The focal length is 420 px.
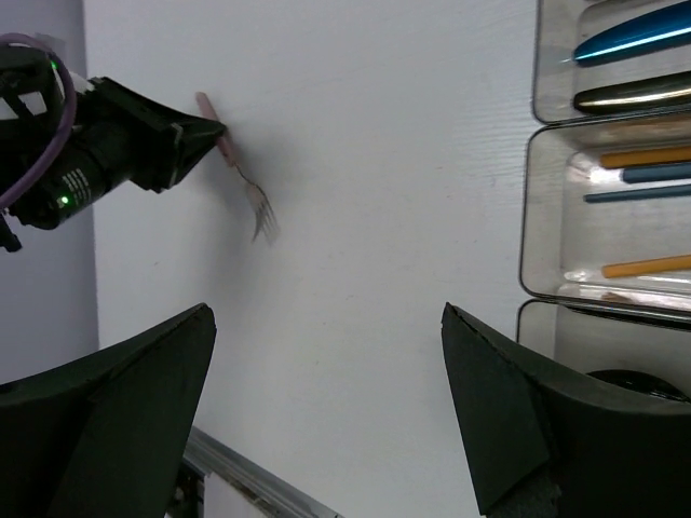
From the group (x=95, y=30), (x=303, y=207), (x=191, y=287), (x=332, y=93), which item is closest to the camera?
(x=332, y=93)

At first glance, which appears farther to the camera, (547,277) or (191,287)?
(191,287)

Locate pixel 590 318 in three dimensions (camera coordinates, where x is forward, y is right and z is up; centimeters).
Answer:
(23.3, 13.5, -3.0)

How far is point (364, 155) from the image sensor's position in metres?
0.338

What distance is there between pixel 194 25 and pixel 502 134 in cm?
41.5

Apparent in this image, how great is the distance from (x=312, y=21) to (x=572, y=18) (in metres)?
0.219

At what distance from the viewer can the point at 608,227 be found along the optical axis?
226 millimetres

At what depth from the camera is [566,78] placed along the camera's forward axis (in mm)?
237

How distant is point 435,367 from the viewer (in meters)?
0.303

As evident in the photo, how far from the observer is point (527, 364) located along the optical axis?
0.300 feet

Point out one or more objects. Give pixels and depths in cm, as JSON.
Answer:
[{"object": "dark utensil", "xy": [632, 96], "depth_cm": 21.3}, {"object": "tray", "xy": [529, 216], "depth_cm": 25.5}]

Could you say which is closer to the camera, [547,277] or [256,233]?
[547,277]

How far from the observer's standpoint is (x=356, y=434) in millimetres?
359

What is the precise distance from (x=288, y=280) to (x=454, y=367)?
0.287 meters

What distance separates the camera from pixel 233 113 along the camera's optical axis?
1.485ft

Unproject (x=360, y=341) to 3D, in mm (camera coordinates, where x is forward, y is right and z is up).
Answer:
(350, 12, -63)

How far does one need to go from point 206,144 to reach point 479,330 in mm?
391

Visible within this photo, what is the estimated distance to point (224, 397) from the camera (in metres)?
0.496
